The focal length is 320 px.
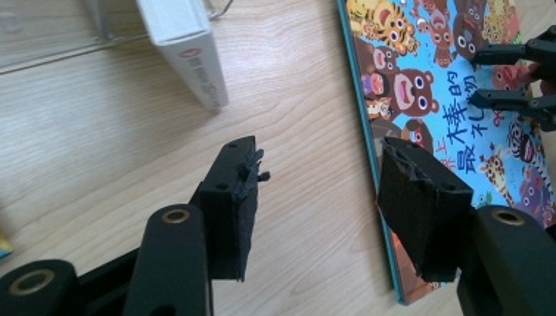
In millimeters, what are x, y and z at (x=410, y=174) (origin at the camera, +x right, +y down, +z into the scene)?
(36, 5, 85)

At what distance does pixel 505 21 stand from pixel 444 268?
15.39 inches

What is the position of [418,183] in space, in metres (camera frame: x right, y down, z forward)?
(0.036, 0.007, 0.081)

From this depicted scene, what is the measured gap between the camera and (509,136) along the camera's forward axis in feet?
1.094

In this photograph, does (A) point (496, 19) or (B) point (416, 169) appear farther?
(A) point (496, 19)

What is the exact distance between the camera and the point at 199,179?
0.210 metres

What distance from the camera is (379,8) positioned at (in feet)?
0.872

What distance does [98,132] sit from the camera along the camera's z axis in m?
0.188

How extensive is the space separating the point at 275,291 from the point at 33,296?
0.191m

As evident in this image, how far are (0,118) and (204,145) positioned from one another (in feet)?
0.347

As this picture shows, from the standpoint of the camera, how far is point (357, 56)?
9.85 inches

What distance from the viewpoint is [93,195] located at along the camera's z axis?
184 mm

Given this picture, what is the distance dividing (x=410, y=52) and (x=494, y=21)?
0.487 ft

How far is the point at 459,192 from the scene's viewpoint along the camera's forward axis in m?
0.072

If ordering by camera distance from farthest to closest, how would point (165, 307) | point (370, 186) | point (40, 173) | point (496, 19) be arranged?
1. point (496, 19)
2. point (370, 186)
3. point (40, 173)
4. point (165, 307)

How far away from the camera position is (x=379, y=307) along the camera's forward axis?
262mm

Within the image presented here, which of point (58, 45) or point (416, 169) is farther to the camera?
point (58, 45)

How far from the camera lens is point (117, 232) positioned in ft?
0.614

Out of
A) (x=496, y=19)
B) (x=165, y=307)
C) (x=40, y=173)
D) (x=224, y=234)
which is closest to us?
(x=165, y=307)

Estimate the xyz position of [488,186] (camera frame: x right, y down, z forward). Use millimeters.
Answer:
(209, 28, 309)

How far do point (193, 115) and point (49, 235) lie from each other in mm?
104

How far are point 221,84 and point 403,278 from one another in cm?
20.6

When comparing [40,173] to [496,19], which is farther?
[496,19]
